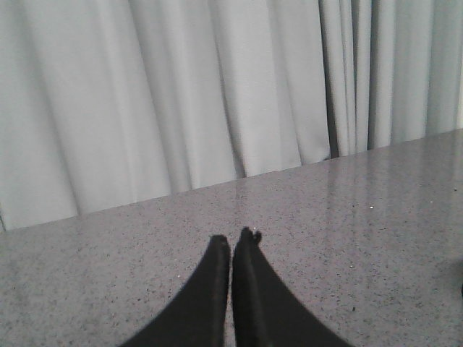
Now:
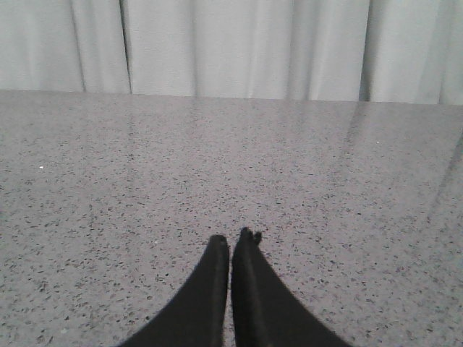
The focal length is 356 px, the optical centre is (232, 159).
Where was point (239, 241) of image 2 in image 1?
on the gripper
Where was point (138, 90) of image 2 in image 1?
[11, 228]
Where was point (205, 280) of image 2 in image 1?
on the gripper
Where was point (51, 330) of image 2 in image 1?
out of view
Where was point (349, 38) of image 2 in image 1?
[213, 131]
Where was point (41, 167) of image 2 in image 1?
out of view
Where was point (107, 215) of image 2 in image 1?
out of view
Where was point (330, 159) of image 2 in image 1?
hidden
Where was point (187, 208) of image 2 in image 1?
out of view
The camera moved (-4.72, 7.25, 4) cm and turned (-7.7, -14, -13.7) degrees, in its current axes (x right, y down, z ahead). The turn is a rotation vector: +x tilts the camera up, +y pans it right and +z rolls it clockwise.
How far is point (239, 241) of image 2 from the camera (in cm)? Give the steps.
Match in image 1: it moves with the camera, so can't triangulate
Estimated depth ≈ 10.8 cm
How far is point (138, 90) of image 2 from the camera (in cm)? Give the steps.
Match in image 1: (11, 228)
Lens distortion: small
With the camera's turn undone = (11, 228) rotated by (7.7, 14, 13.7) degrees = (115, 137)
Disparity in y = 137 − 90 = 47 px
Pixels from centre = 137 − 159 = -22 px
Depth = (focal length × move down − pixels from centre × move ahead) ÷ disparity = (356 × 7.25 − (-22) × 4) ÷ 47 = (2581 − (-88)) ÷ 47 = 2669 ÷ 47 = 56.8 cm
